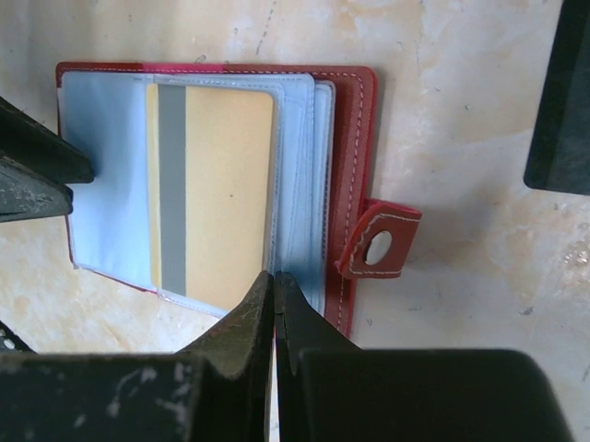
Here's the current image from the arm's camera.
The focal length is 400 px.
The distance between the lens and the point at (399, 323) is 0.140 meters.
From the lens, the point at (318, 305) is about 0.146 meters away.
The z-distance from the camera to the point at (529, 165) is 0.112 meters.
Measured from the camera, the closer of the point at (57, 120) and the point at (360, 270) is the point at (360, 270).
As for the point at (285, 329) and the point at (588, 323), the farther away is the point at (588, 323).
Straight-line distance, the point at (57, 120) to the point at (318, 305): 0.162 meters.
